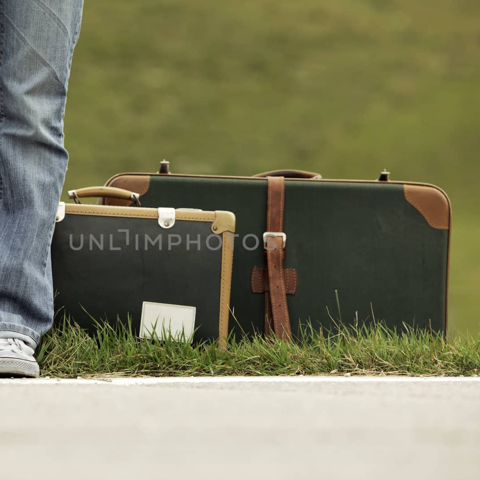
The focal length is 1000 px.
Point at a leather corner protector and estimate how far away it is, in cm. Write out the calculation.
Pixel: (130, 186)
Opposite edges: (103, 204), (150, 176)
Apparent span = √((150 − 103)² + (204 − 176)²) = 55 px
Real span ≈ 11.2 cm
Distance from the camera = focal length × real span ÷ apparent span = 1000 × 11.2 ÷ 55 = 203.6 cm
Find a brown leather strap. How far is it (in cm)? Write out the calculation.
Pixel: (277, 258)
Opposite edges: (273, 176), (280, 338)
Apparent span = √((280 − 273)² + (338 − 176)²) = 162 px
Real span ≈ 32.1 cm
Distance from the camera = focal length × real span ÷ apparent span = 1000 × 32.1 ÷ 162 = 198.1 cm
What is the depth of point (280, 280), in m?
1.992
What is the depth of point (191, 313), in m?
1.824
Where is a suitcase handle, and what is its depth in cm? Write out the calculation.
Pixel: (290, 174)
Opposite edges: (255, 175), (320, 176)
Apparent span = √((320 − 255)² + (176 − 175)²) = 65 px
Real span ≈ 13.7 cm
Distance from the camera = focal length × real span ÷ apparent span = 1000 × 13.7 ÷ 65 = 210.8 cm
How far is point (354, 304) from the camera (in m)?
2.035
